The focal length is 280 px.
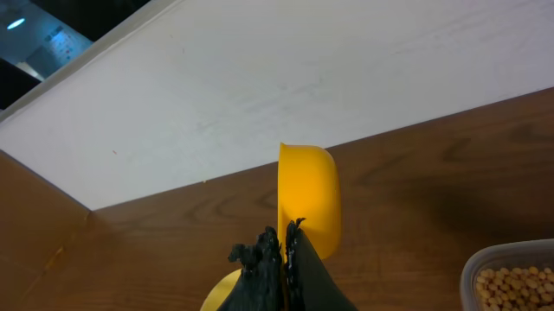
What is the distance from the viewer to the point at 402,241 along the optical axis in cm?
36.5

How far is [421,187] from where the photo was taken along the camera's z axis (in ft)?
1.34

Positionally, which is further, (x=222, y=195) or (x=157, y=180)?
(x=157, y=180)

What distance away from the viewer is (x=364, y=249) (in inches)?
15.00

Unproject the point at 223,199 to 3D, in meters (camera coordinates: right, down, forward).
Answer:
(-0.111, 0.099, 0.618)

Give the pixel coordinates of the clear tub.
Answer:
[468, 276]

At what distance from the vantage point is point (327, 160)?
0.398 ft

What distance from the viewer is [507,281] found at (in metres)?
0.24

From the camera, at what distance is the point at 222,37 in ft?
1.49

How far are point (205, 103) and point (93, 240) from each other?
547 mm

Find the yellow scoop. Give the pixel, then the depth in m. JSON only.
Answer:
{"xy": [309, 194], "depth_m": 0.110}

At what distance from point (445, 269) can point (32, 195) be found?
1.02 meters

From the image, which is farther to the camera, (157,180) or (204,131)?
(157,180)

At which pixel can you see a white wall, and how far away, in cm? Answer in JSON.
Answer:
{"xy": [302, 78], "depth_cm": 47.7}

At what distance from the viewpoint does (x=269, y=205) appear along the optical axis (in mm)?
533

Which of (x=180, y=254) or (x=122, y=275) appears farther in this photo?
(x=122, y=275)

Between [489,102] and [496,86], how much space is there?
2.7 cm

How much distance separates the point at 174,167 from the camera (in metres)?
0.69

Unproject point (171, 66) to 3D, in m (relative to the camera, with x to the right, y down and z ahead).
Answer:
(-0.185, -0.157, 0.505)

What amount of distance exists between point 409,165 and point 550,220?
0.17 metres
